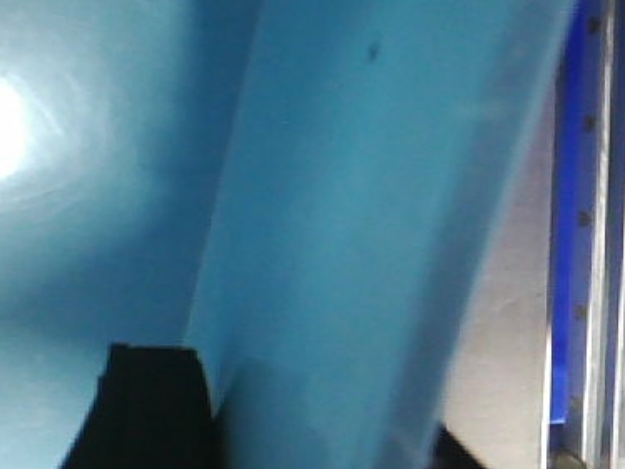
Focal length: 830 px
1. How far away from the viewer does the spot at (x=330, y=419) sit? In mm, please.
The camera is 72 mm from the spot at (x=330, y=419).
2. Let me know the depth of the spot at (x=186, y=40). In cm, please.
Maybe 16 cm.
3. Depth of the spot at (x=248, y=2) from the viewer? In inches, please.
Close to 6 in.
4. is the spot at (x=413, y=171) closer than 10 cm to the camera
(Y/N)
Y
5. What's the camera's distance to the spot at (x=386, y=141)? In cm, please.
Approximately 8 cm.
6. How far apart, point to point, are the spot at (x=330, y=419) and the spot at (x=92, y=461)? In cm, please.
It's about 3 cm.
